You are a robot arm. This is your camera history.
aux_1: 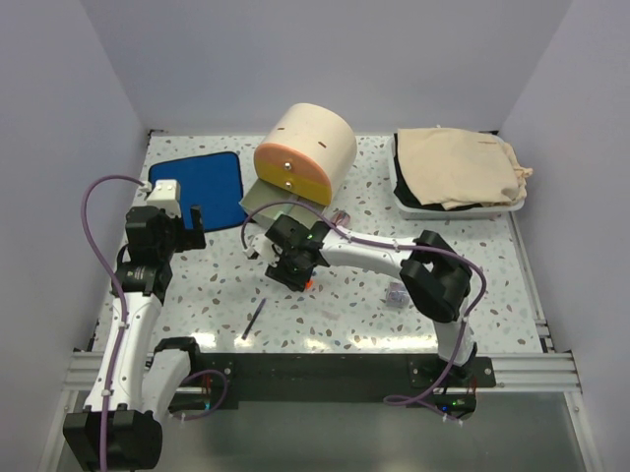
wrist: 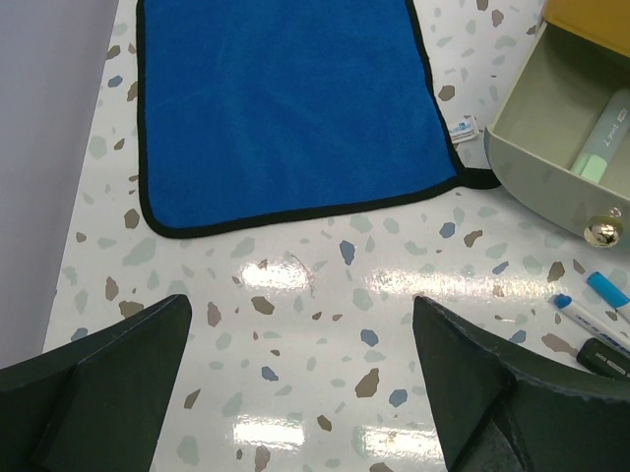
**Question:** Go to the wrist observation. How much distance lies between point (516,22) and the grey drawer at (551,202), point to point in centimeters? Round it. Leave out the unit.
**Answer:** 21

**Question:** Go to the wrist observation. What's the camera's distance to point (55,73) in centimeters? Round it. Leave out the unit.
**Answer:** 35

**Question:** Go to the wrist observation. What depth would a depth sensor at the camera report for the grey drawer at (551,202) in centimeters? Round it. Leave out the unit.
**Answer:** 29

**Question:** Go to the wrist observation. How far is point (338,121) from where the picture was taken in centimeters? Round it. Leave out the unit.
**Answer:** 36

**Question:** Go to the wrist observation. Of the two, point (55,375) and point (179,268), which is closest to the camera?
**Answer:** point (55,375)

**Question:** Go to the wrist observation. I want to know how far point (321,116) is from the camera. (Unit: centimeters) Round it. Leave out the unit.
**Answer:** 36

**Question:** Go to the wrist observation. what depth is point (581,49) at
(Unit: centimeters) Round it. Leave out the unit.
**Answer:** 32

